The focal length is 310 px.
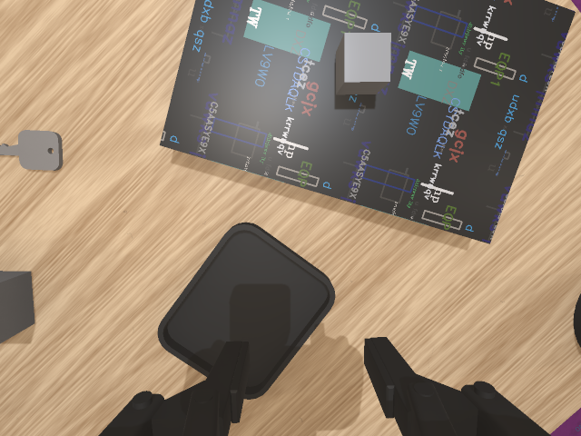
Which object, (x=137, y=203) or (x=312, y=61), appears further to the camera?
(x=137, y=203)

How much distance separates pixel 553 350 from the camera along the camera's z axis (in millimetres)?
244

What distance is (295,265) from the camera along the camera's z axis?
22.5 centimetres

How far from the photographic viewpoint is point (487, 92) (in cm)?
19.5

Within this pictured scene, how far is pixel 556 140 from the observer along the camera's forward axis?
0.739 feet

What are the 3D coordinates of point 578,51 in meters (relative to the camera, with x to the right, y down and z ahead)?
(0.200, -0.116, 0.219)

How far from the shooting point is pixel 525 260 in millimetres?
235

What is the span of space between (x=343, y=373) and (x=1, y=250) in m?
0.26

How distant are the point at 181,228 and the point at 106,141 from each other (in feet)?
0.25

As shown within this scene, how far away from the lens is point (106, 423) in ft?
0.78

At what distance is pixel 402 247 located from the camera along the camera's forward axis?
230mm

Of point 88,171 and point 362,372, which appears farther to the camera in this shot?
point 362,372

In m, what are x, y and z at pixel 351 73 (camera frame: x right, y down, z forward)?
(0.032, -0.077, 0.167)

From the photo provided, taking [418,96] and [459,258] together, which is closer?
[418,96]

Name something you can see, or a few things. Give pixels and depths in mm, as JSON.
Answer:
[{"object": "block", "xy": [363, 63], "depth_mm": 166}, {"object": "book", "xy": [388, 138], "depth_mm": 196}, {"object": "tray", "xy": [248, 306], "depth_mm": 228}, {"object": "key", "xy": [36, 150], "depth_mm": 209}]

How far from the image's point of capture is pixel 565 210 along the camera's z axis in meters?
0.23

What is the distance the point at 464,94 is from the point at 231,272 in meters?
0.19

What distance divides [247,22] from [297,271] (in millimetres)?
161
